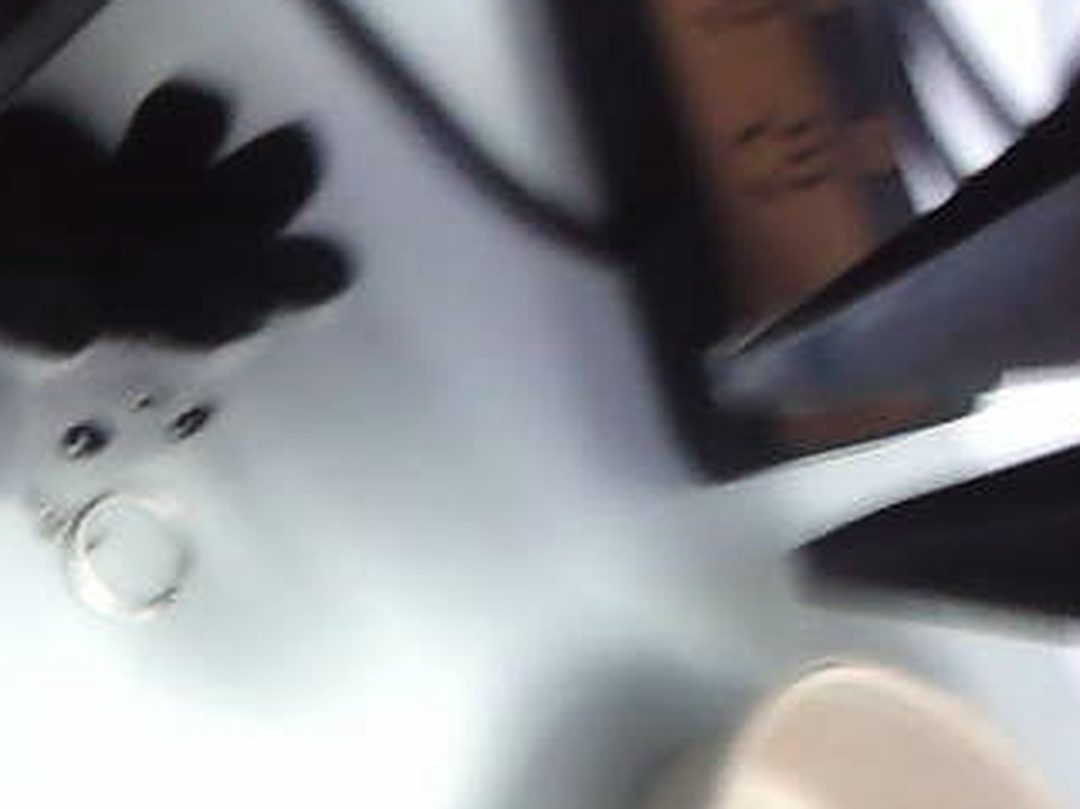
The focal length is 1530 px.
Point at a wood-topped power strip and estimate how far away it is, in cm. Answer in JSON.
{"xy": [722, 76], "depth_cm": 35.5}
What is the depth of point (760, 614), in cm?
37.7
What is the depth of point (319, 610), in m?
0.322
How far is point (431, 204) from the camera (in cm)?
35.4
